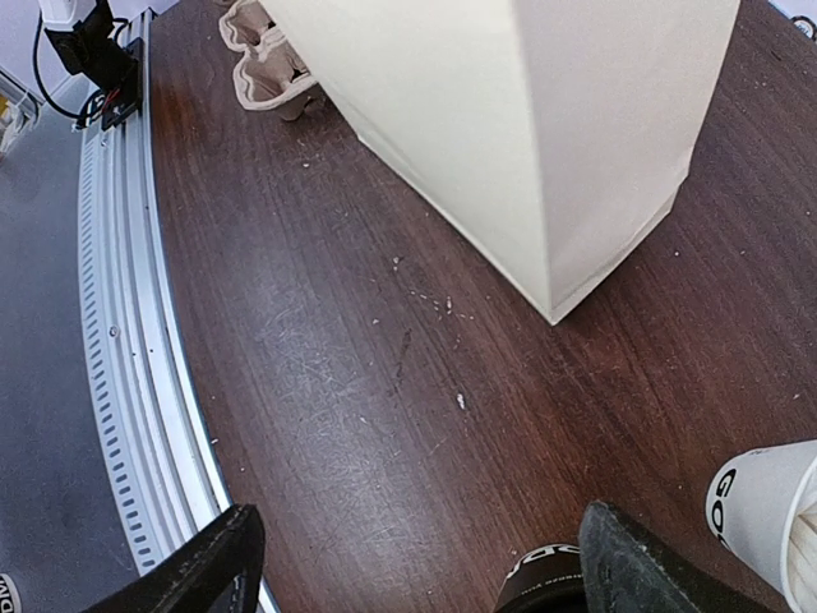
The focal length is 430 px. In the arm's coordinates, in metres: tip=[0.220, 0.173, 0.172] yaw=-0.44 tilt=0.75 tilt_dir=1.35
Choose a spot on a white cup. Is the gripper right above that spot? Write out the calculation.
White cup: at (756, 498)
Spot straight below the gripper: (475, 477)
Offset right in the image ≈ 0.143 m
Offset up in the image ≈ -0.021 m
Image right, in the arm's axes = (cos(yaw), sin(yaw)) = (cos(-0.44), sin(-0.44)) = (0.905, -0.426)
Image up, in the arm's axes = (-sin(yaw), cos(yaw)) = (0.426, 0.905)
Move = offset right · image right + offset up · image up = 0.143 · (0.905, -0.426) + (-0.021) · (0.426, 0.905) = (0.120, -0.080) m
New position = tip + move = (0.220, 0.173) + (0.120, -0.080) = (0.340, 0.093) m
Length of the move = √(0.120² + (-0.080)²) = 0.144 m
Lined up (within 0.02 m)? 0.144 ≥ 0.02, so no
